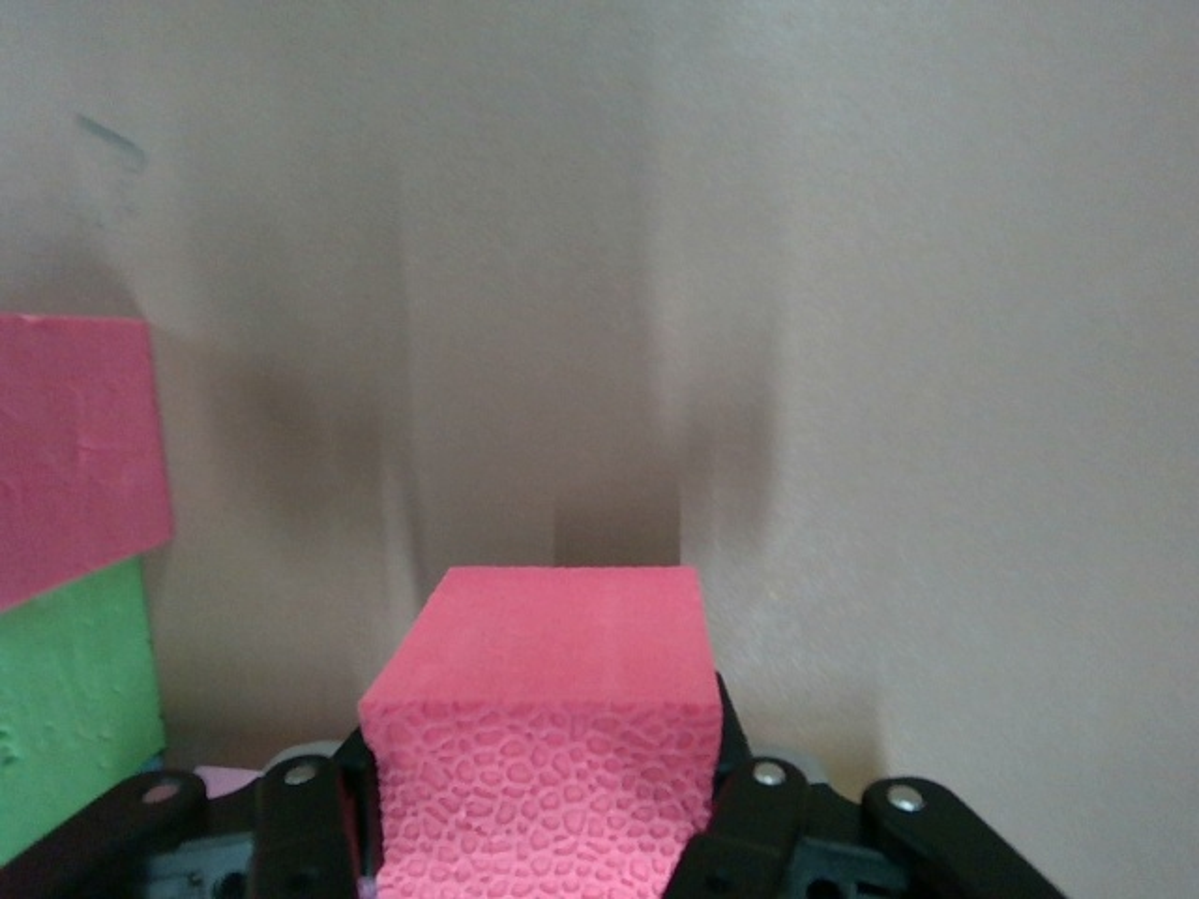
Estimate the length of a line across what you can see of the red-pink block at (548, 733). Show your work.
True size ~ 5.8 cm
Endpoints: (364, 733), (718, 733)
Size in the image = 718 - 364 = 354 px
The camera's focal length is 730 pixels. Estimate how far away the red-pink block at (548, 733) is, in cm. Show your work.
Depth = focal length * true size / size in the image = 730 * 5.8 / 354 = 12.0 cm
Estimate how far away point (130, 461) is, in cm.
18.3
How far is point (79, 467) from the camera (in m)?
0.17
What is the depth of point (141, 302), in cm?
18.8
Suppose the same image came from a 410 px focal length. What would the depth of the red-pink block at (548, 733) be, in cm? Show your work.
Depth = focal length * true size / size in the image = 410 * 5.8 / 354 = 6.7 cm
